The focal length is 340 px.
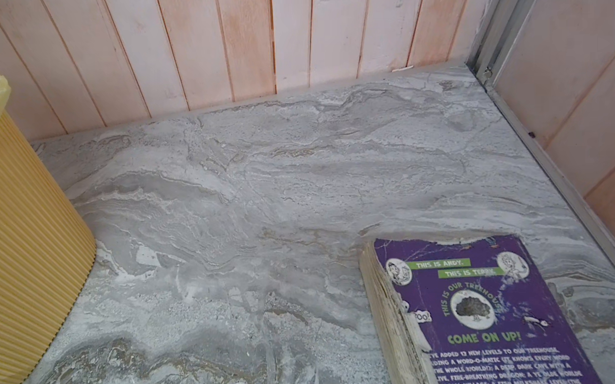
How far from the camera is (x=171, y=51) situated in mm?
449

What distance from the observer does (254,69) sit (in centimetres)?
49.8

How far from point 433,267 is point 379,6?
1.068 feet

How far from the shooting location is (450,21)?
52.1cm

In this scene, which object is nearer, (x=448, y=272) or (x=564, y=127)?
(x=448, y=272)

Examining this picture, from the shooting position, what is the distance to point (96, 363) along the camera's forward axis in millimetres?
268

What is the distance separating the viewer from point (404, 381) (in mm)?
262

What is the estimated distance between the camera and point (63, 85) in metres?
0.43

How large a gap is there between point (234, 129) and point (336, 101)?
0.462 ft

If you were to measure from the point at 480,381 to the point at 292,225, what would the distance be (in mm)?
191

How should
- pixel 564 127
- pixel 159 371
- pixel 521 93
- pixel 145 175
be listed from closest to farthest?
pixel 159 371 < pixel 145 175 < pixel 564 127 < pixel 521 93

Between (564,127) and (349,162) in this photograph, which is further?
(564,127)

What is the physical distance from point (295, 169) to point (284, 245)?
9.9 cm

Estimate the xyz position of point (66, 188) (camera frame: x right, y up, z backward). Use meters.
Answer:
(-0.323, 0.007, -0.393)

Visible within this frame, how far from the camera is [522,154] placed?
428 millimetres

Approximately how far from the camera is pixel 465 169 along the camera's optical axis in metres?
0.41

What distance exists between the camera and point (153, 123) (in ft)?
1.53

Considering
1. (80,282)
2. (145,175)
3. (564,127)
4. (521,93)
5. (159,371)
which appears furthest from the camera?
(521,93)

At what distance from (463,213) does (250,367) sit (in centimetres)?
25.0

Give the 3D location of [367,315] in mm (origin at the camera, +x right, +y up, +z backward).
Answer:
(48, -103, -313)

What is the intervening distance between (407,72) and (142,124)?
0.38 meters

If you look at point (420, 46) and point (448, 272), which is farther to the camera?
point (420, 46)

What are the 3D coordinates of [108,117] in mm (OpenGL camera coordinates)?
(-316, 113, -488)
